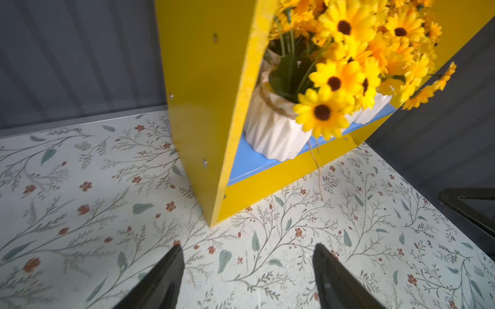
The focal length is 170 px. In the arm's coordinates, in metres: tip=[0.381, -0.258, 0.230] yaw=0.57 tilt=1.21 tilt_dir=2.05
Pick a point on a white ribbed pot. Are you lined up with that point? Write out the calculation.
White ribbed pot: pixel (277, 137)
Where the gripper would land if lowered vertically: (212, 294)
Gap right in the picture ~ 0.044 m
Gap up in the picture ~ 0.128 m
Picture right, in the arm's axes = (cos(yaw), sin(yaw)) = (cos(0.57), sin(0.57)) = (0.842, 0.540)
Picture up, in the arm's axes = (-sin(yaw), cos(yaw)) = (-0.540, 0.842)
Move = gap right * picture right + gap up * picture up = 0.044 * (0.842, 0.540) + 0.128 * (-0.540, 0.842) = (-0.032, 0.132) m
Goal = tip + move = (0.381, -0.258) + (-0.032, 0.132) = (0.349, -0.126) m
Length of the move = sqrt((-0.032)**2 + 0.132**2) = 0.136 m
Lined up (within 0.02 m)? 0.136 >= 0.02, so no
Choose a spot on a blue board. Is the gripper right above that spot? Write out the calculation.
Blue board: pixel (251, 162)
Where the gripper would land if lowered vertically: (212, 294)
Gap right in the picture ~ 0.020 m
Gap up in the picture ~ 0.115 m
Picture right, in the arm's axes = (cos(yaw), sin(yaw)) = (cos(0.57), sin(0.57)) = (0.842, 0.540)
Picture up, in the arm's axes = (-sin(yaw), cos(yaw)) = (-0.540, 0.842)
Move = gap right * picture right + gap up * picture up = 0.020 * (0.842, 0.540) + 0.115 * (-0.540, 0.842) = (-0.045, 0.108) m
Goal = tip + move = (0.381, -0.258) + (-0.045, 0.108) = (0.336, -0.150) m
Length of the move = sqrt((-0.045)**2 + 0.108**2) = 0.117 m
Lined up (within 0.02 m)? 0.117 >= 0.02, so no
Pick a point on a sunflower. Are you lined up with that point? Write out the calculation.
Sunflower: pixel (320, 111)
Where the gripper would land if lowered vertically: (212, 294)
Gap right in the picture ~ 0.041 m
Gap up in the picture ~ 0.075 m
Picture right, in the arm's axes = (cos(yaw), sin(yaw)) = (cos(0.57), sin(0.57)) = (0.842, 0.540)
Picture up, in the arm's axes = (-sin(yaw), cos(yaw)) = (-0.540, 0.842)
Move = gap right * picture right + gap up * picture up = 0.041 * (0.842, 0.540) + 0.075 * (-0.540, 0.842) = (-0.006, 0.085) m
Goal = tip + move = (0.381, -0.258) + (-0.006, 0.085) = (0.375, -0.173) m
Length of the move = sqrt((-0.006)**2 + 0.085**2) = 0.085 m
Lined up (within 0.02 m)? 0.085 >= 0.02, so no
